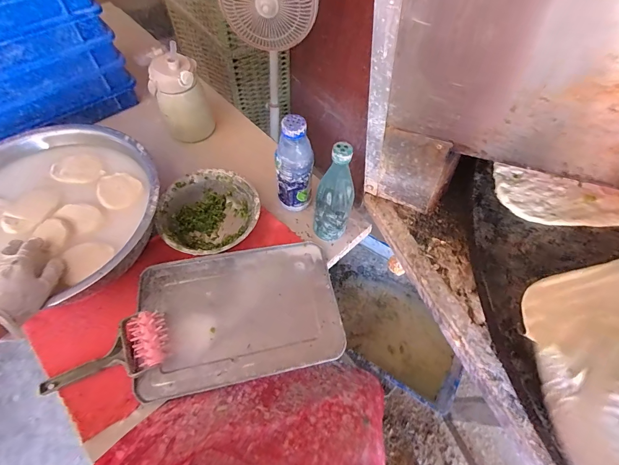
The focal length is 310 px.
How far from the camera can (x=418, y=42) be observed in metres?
0.308

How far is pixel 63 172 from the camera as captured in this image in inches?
24.05

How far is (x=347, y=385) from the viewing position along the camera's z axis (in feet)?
1.999

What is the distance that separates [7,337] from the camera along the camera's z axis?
40.7cm

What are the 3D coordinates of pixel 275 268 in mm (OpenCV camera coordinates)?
(-67, 71, 606)

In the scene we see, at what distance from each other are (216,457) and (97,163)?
0.586m

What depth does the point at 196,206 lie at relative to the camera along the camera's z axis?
65.1cm

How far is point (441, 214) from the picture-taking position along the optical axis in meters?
0.552

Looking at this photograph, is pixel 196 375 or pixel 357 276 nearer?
pixel 196 375

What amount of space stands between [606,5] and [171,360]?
65.7 cm

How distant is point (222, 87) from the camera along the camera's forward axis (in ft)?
4.320

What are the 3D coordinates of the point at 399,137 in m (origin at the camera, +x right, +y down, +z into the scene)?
(0.125, -0.132, 0.430)

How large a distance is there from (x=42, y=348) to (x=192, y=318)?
236 millimetres

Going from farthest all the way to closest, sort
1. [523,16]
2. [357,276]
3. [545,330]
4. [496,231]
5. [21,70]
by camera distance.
1. [357,276]
2. [21,70]
3. [496,231]
4. [545,330]
5. [523,16]

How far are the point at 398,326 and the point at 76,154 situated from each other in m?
0.847

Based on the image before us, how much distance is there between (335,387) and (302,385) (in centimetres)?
6.4

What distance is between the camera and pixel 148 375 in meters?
0.502

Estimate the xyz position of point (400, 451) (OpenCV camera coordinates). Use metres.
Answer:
(0.273, 0.655, 0.929)

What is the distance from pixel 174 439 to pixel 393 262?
45.6cm

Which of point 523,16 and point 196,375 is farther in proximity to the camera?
point 196,375

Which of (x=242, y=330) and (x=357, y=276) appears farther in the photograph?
(x=357, y=276)

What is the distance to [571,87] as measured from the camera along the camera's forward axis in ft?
0.929

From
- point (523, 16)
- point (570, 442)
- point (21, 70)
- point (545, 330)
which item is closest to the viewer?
point (523, 16)
